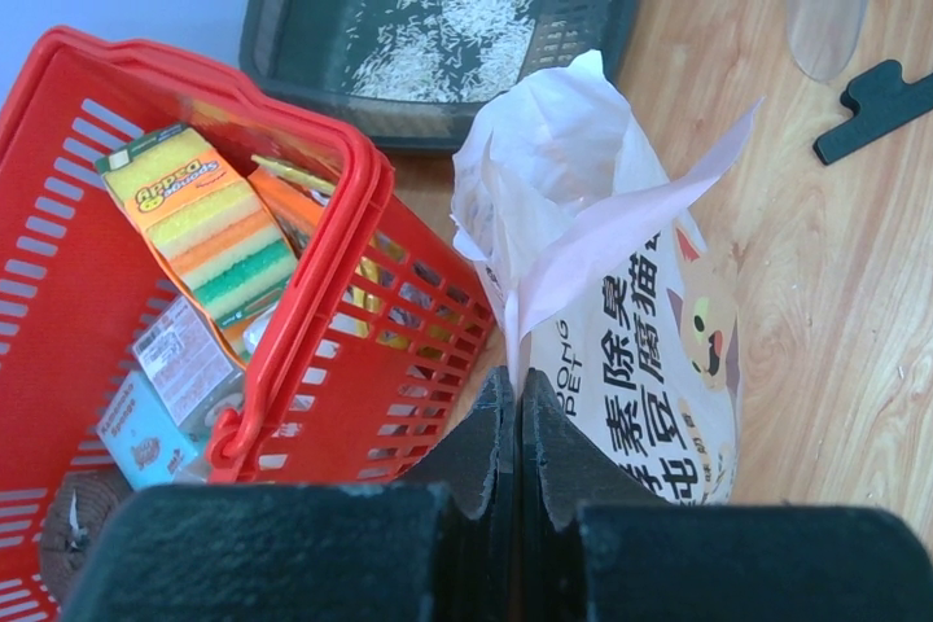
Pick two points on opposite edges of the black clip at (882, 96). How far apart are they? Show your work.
Actual span ~ 4.4 cm
Edges: (869, 70), (899, 126)
Span in the image = sqrt((899 - 869)**2 + (126 - 70)**2) = 64 px
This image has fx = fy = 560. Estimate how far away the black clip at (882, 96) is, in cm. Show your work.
Depth = focal length * actual span / span in the image = 560 * 4.4 / 64 = 38.5 cm
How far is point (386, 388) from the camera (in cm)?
35.4
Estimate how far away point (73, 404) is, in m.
0.461
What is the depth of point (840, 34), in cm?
41.2
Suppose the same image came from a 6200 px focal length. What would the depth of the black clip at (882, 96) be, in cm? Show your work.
Depth = focal length * actual span / span in the image = 6200 * 4.4 / 64 = 426.3 cm
